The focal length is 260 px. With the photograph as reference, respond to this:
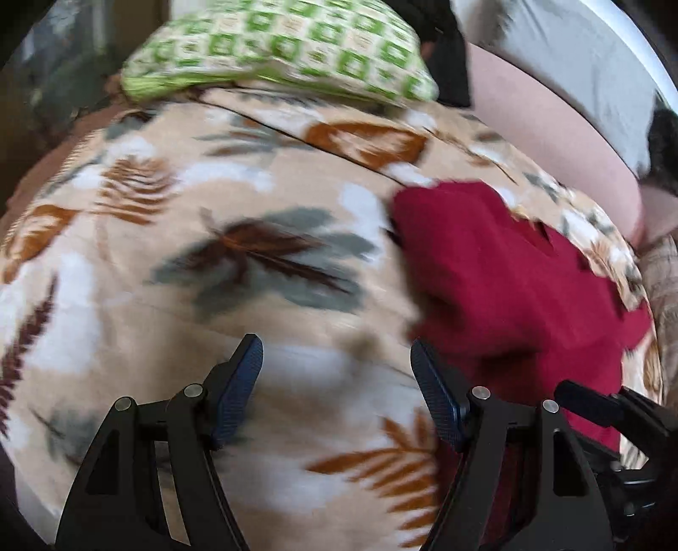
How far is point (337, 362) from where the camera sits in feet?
0.488

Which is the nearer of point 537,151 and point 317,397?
point 317,397

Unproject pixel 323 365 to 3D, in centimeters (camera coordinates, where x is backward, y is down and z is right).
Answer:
(-14.6, 5.2, -0.7)

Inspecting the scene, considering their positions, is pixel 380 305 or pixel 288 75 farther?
pixel 288 75

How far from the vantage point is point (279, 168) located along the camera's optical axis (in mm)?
242

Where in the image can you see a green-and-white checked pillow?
(276,46)

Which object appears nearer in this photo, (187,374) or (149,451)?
(149,451)

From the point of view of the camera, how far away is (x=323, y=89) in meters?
0.307

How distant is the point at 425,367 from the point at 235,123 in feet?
1.116

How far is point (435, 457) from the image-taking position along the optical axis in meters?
0.128

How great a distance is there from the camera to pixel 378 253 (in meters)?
0.203

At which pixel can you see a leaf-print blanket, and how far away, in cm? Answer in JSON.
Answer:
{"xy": [211, 254], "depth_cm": 17.7}

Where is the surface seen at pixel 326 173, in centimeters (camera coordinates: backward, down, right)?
(-24.6, -10.3, -0.9)

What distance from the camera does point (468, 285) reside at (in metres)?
0.157

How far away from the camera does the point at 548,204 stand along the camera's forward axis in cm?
29.8

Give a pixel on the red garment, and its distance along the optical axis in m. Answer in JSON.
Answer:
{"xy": [508, 288], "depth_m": 0.158}

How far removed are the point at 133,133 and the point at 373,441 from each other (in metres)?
0.444

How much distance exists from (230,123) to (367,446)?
14.50 inches

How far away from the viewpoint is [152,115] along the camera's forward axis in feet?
0.875

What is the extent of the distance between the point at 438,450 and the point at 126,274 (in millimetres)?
242
